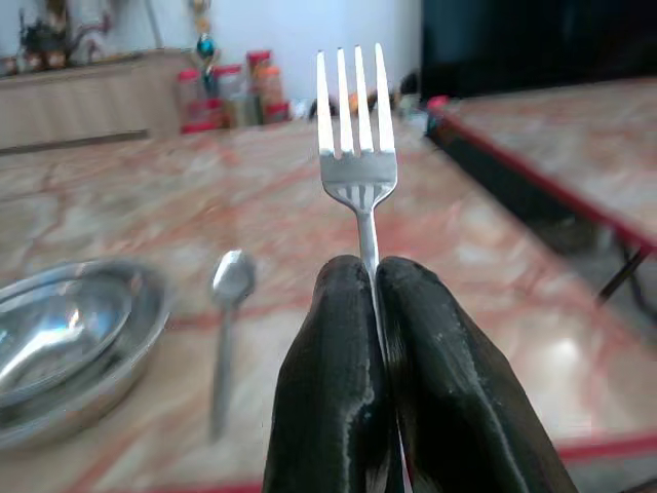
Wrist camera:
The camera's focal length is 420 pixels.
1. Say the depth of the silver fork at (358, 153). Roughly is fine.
About 13 cm.
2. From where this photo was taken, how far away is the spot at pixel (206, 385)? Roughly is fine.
About 27 cm.
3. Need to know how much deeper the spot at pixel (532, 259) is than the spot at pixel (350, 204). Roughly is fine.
About 24 cm.
